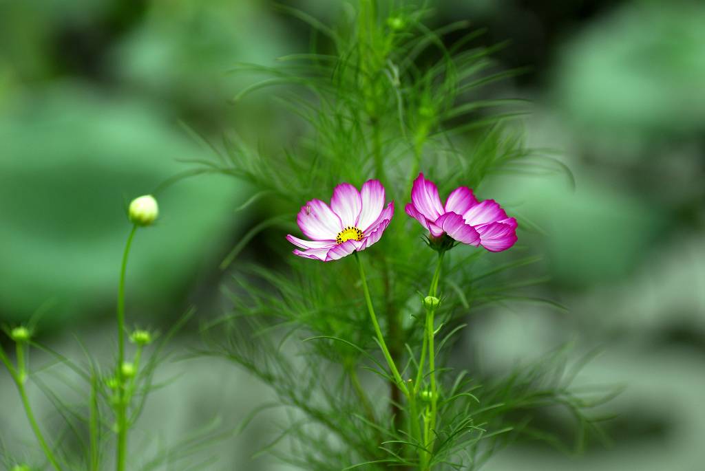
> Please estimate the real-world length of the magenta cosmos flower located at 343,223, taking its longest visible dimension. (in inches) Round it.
3
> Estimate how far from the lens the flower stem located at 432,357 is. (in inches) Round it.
34
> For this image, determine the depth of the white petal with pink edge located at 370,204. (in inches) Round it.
33
